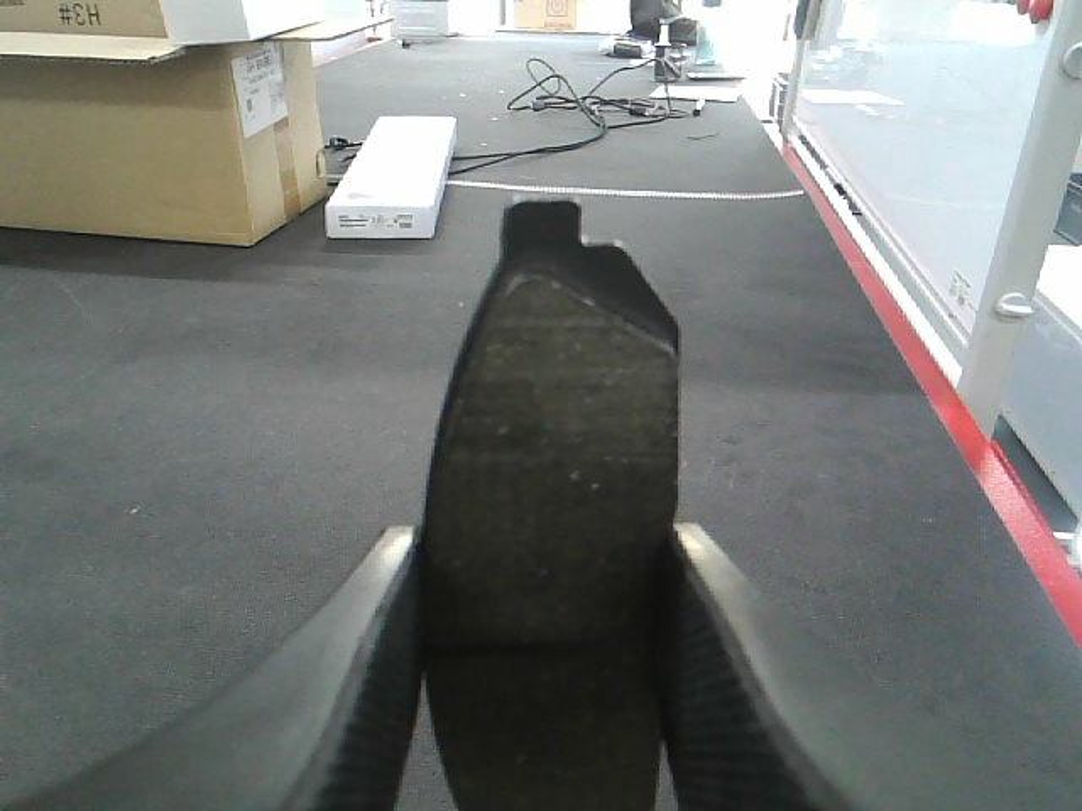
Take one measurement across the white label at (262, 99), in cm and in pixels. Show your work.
Physical size ≈ 8.5 cm
Edge pixels: (255, 54), (267, 125)
Size in pixels = √((267 - 255)² + (125 - 54)²) = 72 px
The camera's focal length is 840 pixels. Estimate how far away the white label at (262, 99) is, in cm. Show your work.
Depth = focal length · physical size / size in pixels = 840 · 8.5 / 72 = 99.2 cm
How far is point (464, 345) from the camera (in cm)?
11.8
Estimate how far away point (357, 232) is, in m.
1.097
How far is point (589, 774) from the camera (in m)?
0.127
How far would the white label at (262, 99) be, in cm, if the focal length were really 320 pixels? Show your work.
Depth = focal length · physical size / size in pixels = 320 · 8.5 / 72 = 37.8 cm
